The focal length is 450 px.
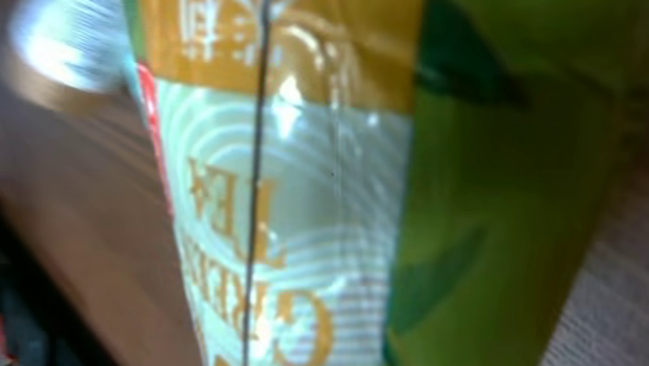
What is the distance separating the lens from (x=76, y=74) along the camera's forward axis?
0.638 ft

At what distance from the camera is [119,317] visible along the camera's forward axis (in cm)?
30.2

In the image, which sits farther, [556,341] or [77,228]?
[77,228]

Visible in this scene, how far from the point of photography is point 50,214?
1.102 feet

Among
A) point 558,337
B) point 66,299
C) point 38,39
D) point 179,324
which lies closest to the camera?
point 558,337

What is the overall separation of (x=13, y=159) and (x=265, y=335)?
15.08 inches

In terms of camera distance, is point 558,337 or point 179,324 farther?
point 179,324

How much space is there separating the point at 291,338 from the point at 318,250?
1.3 cm

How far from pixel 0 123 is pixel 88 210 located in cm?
13.9

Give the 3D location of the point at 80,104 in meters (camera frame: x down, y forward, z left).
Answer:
(-0.037, 0.213, 0.115)

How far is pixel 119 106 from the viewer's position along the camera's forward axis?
25.1 cm

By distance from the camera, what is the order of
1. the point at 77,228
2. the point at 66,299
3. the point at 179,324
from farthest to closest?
the point at 66,299, the point at 77,228, the point at 179,324

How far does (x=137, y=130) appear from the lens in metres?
0.24

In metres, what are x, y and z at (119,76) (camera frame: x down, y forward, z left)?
(-0.048, 0.202, 0.092)

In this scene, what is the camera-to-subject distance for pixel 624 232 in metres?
0.12

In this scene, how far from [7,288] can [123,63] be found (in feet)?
0.85

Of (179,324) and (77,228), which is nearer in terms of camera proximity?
(179,324)

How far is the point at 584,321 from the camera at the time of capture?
0.13 meters

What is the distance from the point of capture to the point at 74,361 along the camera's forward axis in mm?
326

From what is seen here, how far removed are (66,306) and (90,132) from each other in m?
0.16

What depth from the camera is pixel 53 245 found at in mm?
343

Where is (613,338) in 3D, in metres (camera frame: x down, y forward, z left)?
(0.043, 0.124, -0.080)
